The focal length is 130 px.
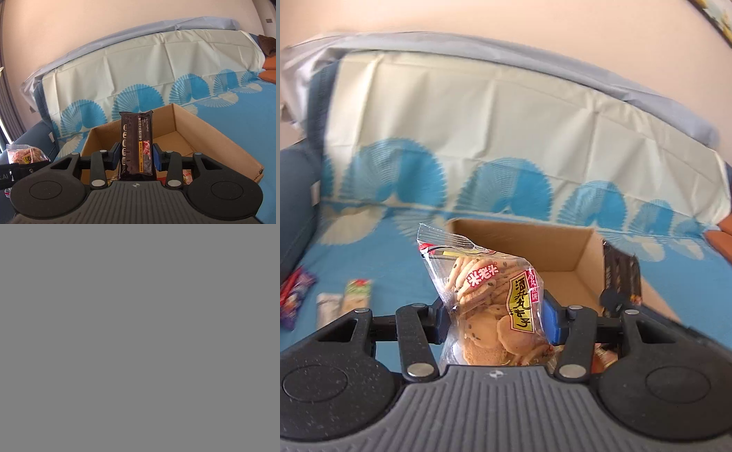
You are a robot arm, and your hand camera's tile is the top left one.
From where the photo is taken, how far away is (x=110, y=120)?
0.627 m

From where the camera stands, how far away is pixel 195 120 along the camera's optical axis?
28.0 cm

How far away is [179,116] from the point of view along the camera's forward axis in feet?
1.222

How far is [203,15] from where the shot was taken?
687 mm

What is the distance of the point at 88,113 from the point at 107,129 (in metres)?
0.270

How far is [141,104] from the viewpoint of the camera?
645 millimetres

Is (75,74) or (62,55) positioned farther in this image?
(62,55)

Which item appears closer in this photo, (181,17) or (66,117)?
(66,117)

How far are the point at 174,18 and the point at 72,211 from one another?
1023 mm

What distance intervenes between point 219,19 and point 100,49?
3.008 feet

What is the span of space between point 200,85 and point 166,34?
0.348m

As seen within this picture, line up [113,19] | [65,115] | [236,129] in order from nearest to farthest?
[236,129] → [65,115] → [113,19]

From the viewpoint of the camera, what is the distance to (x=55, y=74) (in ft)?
1.941

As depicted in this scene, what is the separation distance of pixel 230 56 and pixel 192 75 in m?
0.383

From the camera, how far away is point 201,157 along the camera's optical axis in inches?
3.19

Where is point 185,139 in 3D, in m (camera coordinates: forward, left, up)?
(0.363, -0.146, -0.071)

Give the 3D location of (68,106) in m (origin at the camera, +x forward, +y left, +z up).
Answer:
(0.598, 0.352, 0.046)

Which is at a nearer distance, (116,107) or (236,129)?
(236,129)

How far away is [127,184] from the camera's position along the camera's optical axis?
5.7 cm

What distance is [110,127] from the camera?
1.311 ft

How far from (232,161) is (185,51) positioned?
2.120ft

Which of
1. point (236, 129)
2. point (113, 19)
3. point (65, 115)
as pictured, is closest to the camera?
point (236, 129)

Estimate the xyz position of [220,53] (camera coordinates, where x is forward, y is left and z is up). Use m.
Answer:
(0.630, -0.542, 0.404)
